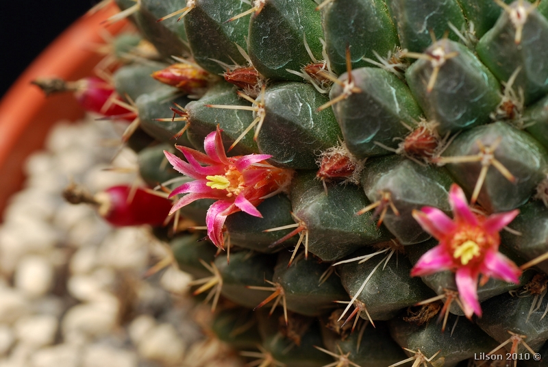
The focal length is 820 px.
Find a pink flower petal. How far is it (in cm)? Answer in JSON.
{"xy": [197, 189], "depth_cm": 10.1}
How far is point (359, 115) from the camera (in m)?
0.093
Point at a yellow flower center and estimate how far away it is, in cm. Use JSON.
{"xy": [227, 182], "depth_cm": 10.0}
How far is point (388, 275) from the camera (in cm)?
10.3
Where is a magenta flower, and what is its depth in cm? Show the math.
Location: (466, 248)
Edge pixels: (449, 190), (481, 315)
Apparent span = sqrt((481 - 449)^2 + (315 - 190)^2) = 129 px
Real span ≈ 1.4 cm
Depth = focal length * real span / apparent span = 820 * 1.4 / 129 = 8.9 cm
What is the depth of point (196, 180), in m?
0.103
